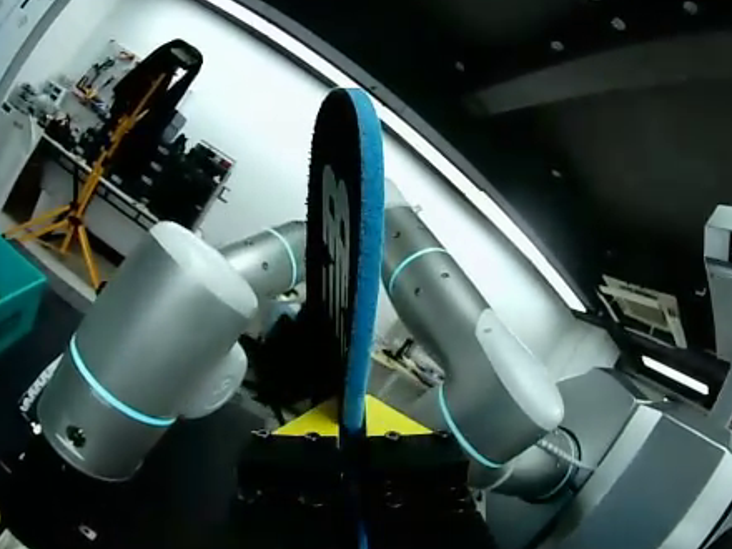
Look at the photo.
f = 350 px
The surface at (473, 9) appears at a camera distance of 6.6 ft.
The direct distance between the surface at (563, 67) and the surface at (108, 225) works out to 12.4 ft.
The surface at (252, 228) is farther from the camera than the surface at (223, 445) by 7.3 ft.
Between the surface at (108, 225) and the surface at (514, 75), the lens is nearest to the surface at (514, 75).
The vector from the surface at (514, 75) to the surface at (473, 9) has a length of 2.1 ft.
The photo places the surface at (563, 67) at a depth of 5.3 ft.
